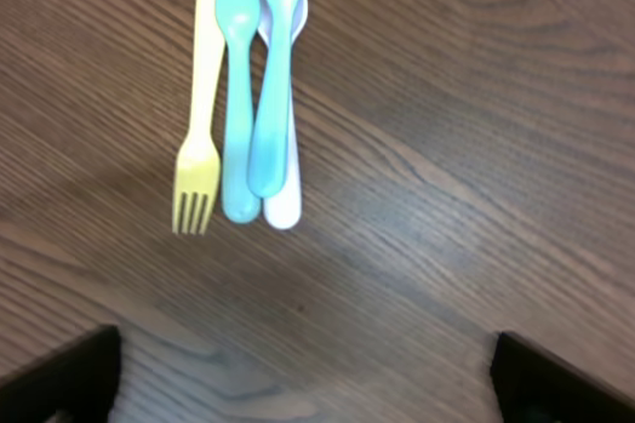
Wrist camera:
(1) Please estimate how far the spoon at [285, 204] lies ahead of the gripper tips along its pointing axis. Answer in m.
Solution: The spoon at [285, 204]: 0.133 meters.
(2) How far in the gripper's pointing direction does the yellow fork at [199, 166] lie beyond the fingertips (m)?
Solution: About 0.143 meters.
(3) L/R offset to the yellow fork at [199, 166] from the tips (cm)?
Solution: Approximately 6.3 centimeters left.
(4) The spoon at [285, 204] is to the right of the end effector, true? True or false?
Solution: False.
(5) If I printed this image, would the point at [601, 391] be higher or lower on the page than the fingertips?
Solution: The point at [601, 391] is lower in the image.
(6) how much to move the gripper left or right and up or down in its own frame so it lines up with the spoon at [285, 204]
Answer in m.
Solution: Shift 0.013 meters left and 0.026 meters down.
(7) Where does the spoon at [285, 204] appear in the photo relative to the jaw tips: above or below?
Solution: In the photo, the spoon at [285, 204] is above the jaw tips.
